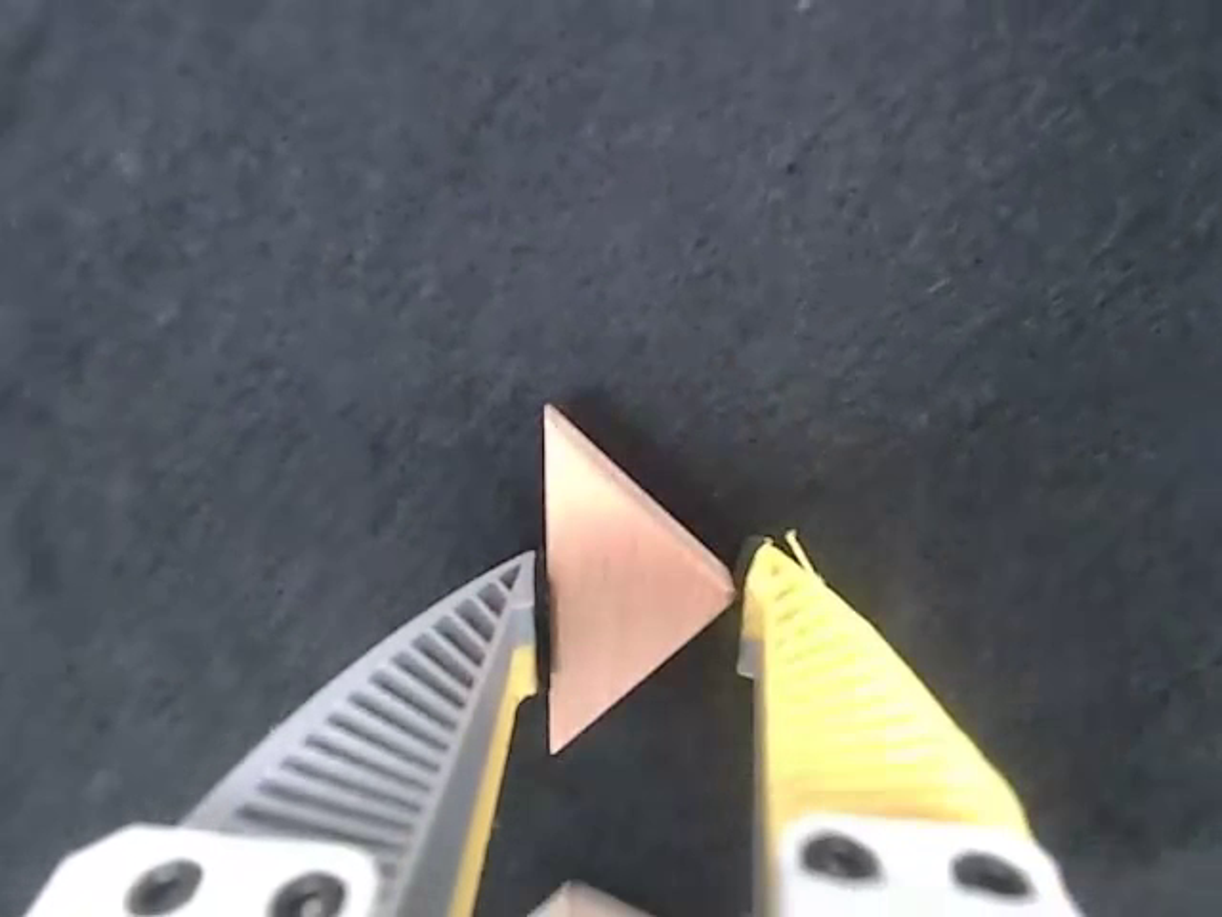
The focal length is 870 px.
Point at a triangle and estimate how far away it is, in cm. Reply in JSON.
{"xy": [638, 587], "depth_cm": 11.6}
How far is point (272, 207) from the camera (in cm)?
10.5
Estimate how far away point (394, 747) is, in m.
0.089
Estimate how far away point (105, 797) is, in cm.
14.0
